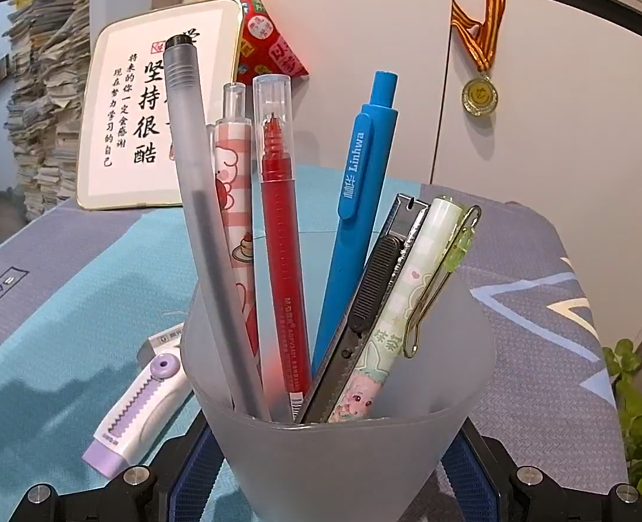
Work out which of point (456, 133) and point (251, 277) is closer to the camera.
Point (251, 277)

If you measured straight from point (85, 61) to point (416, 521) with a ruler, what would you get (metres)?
1.142 metres

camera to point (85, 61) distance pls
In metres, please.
0.736 metres

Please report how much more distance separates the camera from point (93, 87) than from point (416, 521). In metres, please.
0.222 metres

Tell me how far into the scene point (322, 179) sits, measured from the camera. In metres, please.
0.420 metres

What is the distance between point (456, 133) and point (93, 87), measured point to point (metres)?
0.521 metres

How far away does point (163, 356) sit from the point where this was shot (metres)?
0.165 metres

